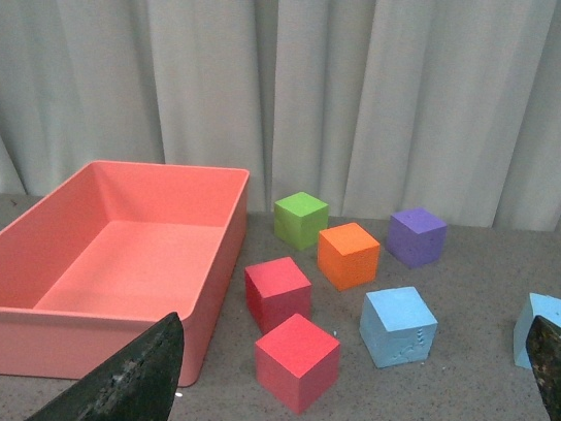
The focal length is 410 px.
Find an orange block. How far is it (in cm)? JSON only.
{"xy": [348, 253], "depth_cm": 52.7}
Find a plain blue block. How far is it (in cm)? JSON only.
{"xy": [398, 324], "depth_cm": 42.2}
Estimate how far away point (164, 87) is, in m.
0.627
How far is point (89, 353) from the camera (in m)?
0.382
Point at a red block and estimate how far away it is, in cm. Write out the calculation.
Pixel: (297, 356)
Edge pixels: (269, 332), (326, 389)
Size in pixels = sqrt((326 - 269)^2 + (389 - 332)^2) = 81 px
Actual size ≈ 8.2 cm
Depth = focal length * actual size / size in pixels = 410 * 8.2 / 81 = 41.5 cm
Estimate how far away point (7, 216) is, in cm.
68.2
